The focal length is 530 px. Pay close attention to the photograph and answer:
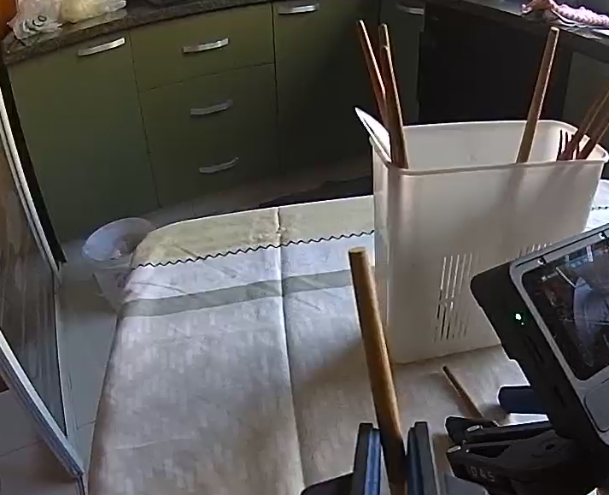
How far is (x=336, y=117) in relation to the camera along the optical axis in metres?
1.955

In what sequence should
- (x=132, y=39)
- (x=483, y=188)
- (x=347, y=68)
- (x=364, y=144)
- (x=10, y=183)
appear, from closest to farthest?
(x=483, y=188) < (x=10, y=183) < (x=132, y=39) < (x=347, y=68) < (x=364, y=144)

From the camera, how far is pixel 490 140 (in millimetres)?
335

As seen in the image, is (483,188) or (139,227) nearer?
(483,188)

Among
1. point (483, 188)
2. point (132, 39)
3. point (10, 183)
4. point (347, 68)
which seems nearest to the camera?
point (483, 188)

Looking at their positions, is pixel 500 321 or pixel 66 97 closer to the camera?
pixel 500 321

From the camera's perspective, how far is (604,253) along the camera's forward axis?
0.679 ft

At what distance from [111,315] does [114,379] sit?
1.262m

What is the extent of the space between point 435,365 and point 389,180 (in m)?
0.153

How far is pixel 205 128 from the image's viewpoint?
1775mm

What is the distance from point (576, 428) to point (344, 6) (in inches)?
70.41

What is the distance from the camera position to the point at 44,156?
1.580 metres

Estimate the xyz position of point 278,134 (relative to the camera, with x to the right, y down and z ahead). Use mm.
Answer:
(-104, -414, 1905)

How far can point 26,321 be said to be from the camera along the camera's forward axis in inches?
45.33

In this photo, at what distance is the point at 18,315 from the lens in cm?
108.6

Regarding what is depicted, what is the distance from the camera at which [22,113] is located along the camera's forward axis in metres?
1.465

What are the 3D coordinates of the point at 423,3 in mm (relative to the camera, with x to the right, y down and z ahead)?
(345, -783, 1517)

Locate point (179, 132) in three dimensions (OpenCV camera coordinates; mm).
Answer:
(-433, -395, 1748)

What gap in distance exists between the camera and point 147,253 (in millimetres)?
515

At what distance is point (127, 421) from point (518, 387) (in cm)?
27.2

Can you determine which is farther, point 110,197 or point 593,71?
point 110,197

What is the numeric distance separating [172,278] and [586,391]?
387 millimetres

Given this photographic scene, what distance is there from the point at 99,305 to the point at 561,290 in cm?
160.2
